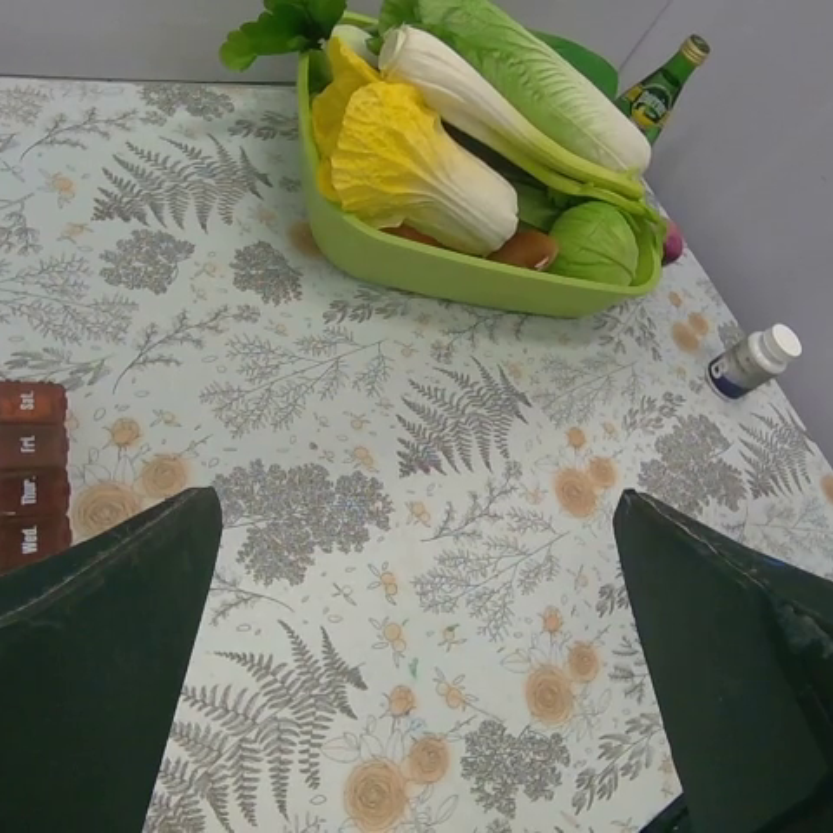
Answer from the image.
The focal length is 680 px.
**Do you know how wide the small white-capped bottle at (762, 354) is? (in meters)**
About 0.050 meters, judging by the image.

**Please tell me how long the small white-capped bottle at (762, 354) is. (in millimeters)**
Roughly 95 millimeters at its longest.

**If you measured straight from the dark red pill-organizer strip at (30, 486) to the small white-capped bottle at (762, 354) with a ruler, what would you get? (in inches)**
It's about 25.5 inches.

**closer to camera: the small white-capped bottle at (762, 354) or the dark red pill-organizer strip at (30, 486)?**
Going with the dark red pill-organizer strip.

